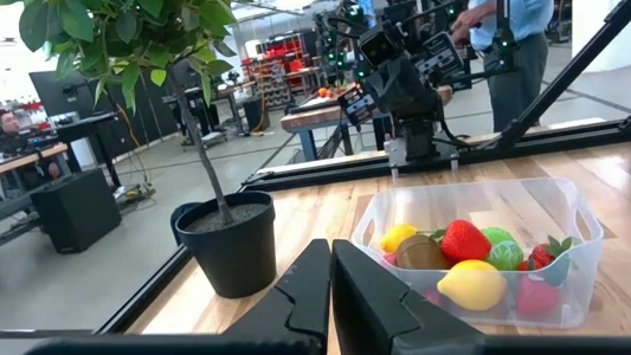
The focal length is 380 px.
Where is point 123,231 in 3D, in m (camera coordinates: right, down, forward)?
(-1.662, 0.467, 3.233)

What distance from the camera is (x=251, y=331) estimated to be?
0.185ft

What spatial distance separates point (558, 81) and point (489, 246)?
433mm

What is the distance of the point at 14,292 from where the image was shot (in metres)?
2.529

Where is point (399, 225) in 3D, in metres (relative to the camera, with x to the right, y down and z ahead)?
(0.096, 0.056, 0.444)

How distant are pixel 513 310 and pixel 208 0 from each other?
0.360 meters

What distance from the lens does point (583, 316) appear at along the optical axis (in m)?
0.299

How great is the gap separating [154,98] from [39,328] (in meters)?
3.744

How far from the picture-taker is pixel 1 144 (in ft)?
9.861

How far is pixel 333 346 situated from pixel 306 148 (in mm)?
1557

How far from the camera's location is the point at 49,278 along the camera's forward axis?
2.651m

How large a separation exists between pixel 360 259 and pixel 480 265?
28.2cm

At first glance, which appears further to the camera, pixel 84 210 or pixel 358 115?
pixel 84 210

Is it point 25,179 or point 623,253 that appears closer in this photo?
point 623,253

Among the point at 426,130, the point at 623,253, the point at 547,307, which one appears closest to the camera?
the point at 547,307

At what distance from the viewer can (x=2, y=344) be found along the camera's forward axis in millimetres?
1959

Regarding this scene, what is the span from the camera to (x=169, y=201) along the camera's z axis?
3.750 metres

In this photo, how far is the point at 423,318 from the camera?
0.063 meters

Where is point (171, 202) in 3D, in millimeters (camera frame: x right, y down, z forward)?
(-1419, 251, 3703)

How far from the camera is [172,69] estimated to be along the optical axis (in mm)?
365

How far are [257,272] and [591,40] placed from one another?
24.48 inches

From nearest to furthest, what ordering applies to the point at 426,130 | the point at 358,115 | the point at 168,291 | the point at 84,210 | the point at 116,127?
1. the point at 168,291
2. the point at 358,115
3. the point at 426,130
4. the point at 84,210
5. the point at 116,127

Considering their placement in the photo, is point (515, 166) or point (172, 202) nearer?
point (515, 166)
